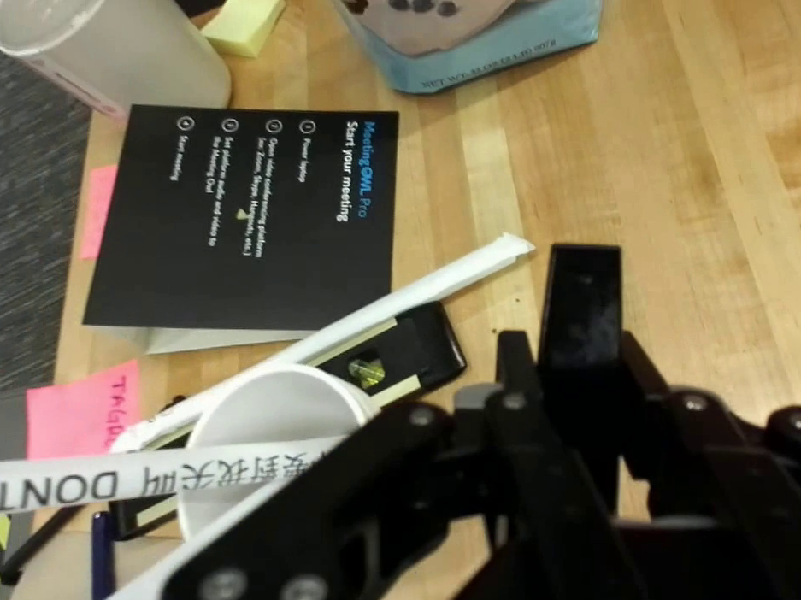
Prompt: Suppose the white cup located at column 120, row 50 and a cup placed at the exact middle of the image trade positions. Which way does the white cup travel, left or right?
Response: right

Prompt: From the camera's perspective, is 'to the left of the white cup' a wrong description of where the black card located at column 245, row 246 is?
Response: yes

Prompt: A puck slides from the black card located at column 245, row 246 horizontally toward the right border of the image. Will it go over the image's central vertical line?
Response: yes

